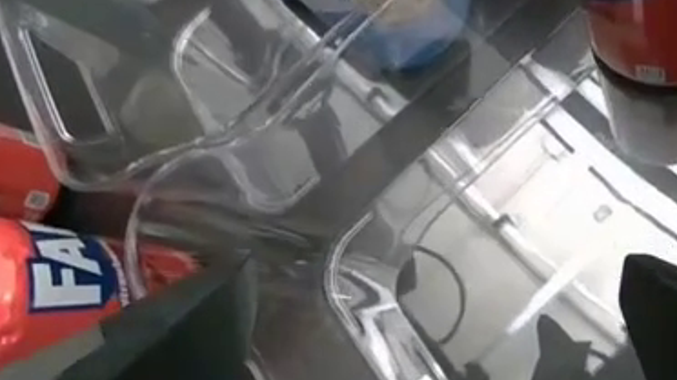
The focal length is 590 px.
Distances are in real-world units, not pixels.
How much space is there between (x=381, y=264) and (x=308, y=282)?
0.04m

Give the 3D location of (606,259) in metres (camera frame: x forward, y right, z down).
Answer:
(0.222, 0.105, 0.027)

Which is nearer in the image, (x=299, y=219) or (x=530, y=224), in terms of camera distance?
(x=530, y=224)

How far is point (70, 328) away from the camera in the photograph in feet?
0.75

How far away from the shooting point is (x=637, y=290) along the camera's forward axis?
3.81 inches

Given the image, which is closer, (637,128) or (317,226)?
(637,128)

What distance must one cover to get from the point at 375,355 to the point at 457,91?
125 mm

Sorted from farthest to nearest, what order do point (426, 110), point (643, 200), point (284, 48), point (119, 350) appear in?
point (284, 48) > point (426, 110) > point (643, 200) > point (119, 350)

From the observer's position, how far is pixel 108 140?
263 mm

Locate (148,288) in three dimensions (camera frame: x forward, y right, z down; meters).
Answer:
(0.274, -0.085, 0.044)

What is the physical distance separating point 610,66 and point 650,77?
0.056 ft

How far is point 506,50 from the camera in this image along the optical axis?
0.26m

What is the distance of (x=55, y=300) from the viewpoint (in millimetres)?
224

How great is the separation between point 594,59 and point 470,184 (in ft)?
0.25

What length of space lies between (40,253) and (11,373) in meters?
0.18

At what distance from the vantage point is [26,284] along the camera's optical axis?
0.22 metres

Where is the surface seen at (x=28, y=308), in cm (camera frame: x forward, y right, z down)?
(21.6, -10.8, 4.1)

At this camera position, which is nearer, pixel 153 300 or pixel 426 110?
pixel 153 300

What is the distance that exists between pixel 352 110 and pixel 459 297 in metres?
0.11

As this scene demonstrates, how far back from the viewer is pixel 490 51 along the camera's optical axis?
0.875ft

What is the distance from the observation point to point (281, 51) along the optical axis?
1.082ft

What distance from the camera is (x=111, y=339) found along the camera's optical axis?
0.07m

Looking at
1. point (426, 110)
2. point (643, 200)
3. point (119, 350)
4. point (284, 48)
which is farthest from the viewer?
point (284, 48)
